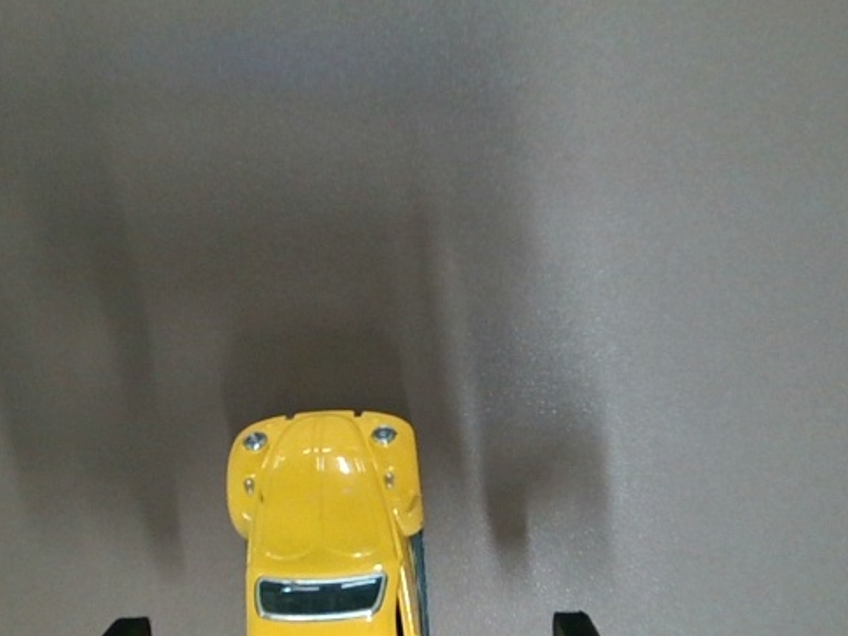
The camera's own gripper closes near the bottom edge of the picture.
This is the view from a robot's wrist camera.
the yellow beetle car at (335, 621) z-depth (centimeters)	13
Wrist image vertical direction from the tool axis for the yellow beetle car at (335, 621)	up
